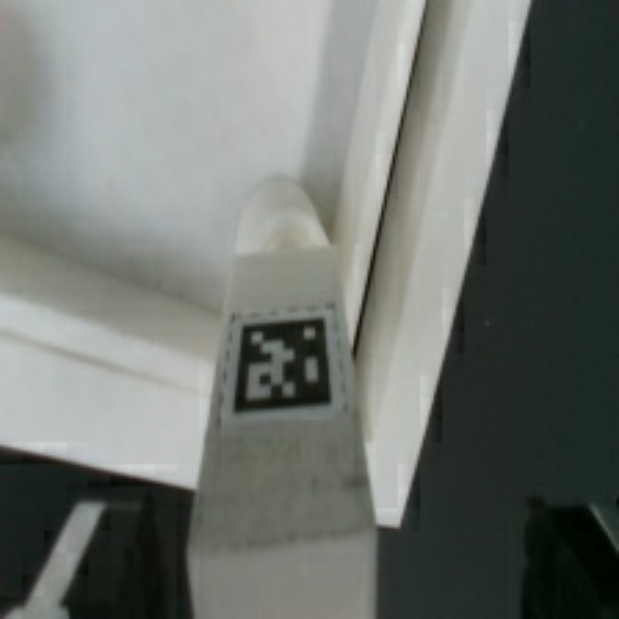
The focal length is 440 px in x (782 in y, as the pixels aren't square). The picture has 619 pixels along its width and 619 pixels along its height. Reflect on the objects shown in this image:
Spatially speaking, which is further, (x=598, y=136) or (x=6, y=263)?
(x=598, y=136)

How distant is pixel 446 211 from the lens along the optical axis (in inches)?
5.83

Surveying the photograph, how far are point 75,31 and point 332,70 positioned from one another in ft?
0.273

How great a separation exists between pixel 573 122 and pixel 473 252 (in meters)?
0.052

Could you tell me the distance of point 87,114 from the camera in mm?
142

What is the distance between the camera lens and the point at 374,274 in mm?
160

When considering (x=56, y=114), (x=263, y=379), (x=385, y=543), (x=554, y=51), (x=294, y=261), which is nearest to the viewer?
(x=263, y=379)

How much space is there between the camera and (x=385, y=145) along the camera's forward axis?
138mm

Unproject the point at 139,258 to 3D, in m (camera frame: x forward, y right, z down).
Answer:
(0.155, -0.062, -0.009)

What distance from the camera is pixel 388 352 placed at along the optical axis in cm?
15.5

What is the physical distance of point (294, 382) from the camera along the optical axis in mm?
91

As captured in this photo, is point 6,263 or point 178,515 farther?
point 178,515

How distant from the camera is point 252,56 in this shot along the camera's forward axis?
150 mm

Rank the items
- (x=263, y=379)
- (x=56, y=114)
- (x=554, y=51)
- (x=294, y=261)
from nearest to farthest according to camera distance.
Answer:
(x=263, y=379), (x=294, y=261), (x=56, y=114), (x=554, y=51)

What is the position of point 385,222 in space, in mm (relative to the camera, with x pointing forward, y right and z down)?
(156, 26, -17)

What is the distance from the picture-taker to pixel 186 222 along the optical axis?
0.511 ft

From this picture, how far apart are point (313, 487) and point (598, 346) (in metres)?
0.199

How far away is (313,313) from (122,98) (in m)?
0.083

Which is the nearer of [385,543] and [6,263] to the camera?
[6,263]

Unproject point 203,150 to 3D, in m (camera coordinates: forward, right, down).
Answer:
(0.152, -0.039, -0.030)

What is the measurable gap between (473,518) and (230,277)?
0.160 m

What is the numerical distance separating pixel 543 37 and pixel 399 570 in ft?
0.488

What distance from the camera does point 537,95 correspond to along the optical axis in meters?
0.179
